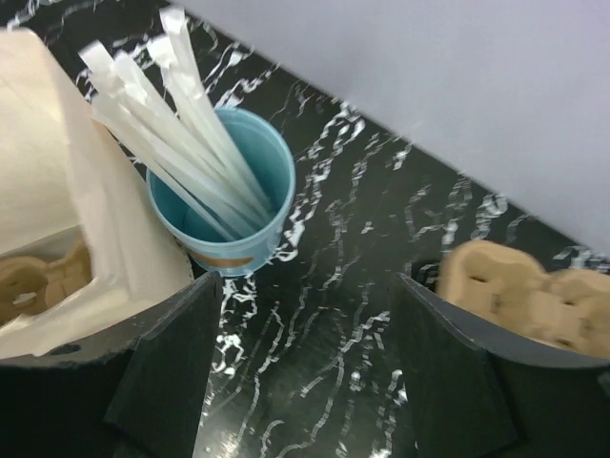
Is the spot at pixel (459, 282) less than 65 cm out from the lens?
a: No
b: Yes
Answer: b
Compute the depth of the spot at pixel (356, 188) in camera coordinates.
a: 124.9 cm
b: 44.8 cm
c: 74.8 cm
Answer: b
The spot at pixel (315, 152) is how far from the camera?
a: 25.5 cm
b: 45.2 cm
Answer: b
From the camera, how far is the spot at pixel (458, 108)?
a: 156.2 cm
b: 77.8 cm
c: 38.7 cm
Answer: c
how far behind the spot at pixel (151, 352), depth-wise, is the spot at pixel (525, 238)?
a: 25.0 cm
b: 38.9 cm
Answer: b
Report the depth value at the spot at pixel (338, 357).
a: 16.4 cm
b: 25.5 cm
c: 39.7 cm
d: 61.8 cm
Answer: c
